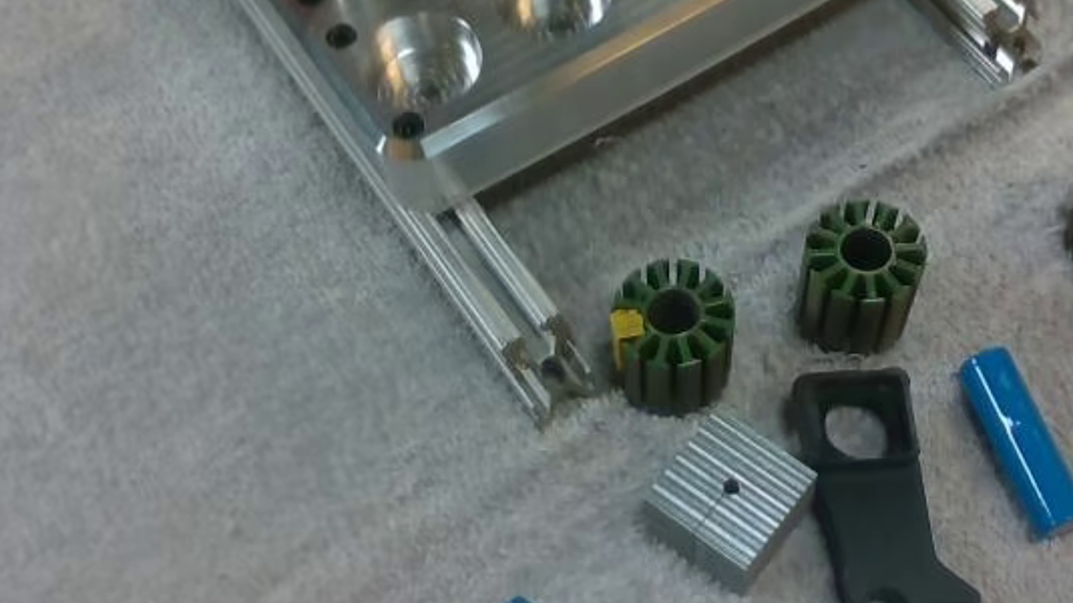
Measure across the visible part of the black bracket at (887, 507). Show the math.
Physical span: about 3.5 cm
Opposite edges: (820, 530), (924, 495)
Span in pixels = sqrt((924 - 820)^2 + (530 - 495)^2) = 110 px
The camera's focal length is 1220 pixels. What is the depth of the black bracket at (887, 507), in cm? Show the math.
Distance = focal length * physical span / span in pixels = 1220 * 3.5 / 110 = 38.8 cm
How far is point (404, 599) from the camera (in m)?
0.39
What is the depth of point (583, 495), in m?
0.41
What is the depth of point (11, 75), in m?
0.48
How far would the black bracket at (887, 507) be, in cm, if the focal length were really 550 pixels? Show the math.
Distance = focal length * physical span / span in pixels = 550 * 3.5 / 110 = 17.5 cm
